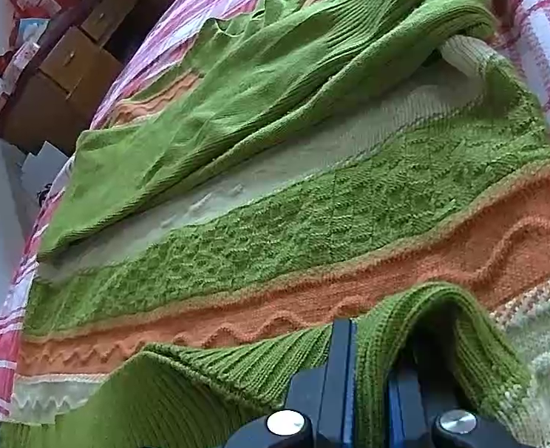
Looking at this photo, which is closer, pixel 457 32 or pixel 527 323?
pixel 527 323

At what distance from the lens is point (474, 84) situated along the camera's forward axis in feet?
0.44

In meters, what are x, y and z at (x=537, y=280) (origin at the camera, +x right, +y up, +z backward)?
(0.061, -0.014, -0.093)

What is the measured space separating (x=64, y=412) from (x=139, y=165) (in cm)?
17.1

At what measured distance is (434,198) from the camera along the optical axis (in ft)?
0.42

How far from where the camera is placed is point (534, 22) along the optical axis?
0.442 ft

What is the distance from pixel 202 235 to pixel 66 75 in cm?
164.1

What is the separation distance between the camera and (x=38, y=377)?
0.28 meters

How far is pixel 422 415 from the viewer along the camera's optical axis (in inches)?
3.04

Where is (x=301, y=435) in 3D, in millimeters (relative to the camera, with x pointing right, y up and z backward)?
(4, -37, -74)

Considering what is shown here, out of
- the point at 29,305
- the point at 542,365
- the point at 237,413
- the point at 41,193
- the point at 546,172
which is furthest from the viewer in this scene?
the point at 41,193

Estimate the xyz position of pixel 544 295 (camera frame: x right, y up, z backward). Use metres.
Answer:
(0.061, -0.017, -0.090)

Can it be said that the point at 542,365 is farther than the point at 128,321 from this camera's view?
No

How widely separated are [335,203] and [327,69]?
0.07 m

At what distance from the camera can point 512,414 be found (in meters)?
0.08

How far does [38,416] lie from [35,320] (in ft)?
0.30

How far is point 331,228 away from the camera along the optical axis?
153mm

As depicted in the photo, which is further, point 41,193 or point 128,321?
point 41,193

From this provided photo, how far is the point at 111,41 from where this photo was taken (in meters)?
1.85

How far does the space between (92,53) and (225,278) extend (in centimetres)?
177.0

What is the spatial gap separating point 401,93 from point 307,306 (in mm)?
86

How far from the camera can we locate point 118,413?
6.36 inches

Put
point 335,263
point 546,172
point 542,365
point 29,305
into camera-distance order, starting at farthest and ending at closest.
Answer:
point 29,305
point 335,263
point 546,172
point 542,365
